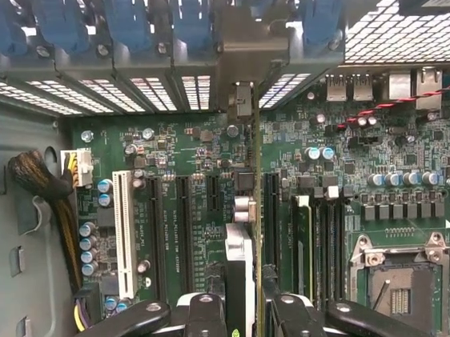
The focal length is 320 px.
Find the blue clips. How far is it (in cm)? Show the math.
Position in the image: (126, 19)
Edges: (109, 25), (146, 16)
Size in pixels = sqrt((146 - 109)**2 + (25 - 16)**2) = 38 px
Physical size ~ 1.2 cm
Distance from the camera = focal length * physical size / size in pixels = 320 * 1.2 / 38 = 10.1 cm
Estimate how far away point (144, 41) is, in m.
0.103
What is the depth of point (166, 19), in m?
0.105
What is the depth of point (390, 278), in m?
0.230
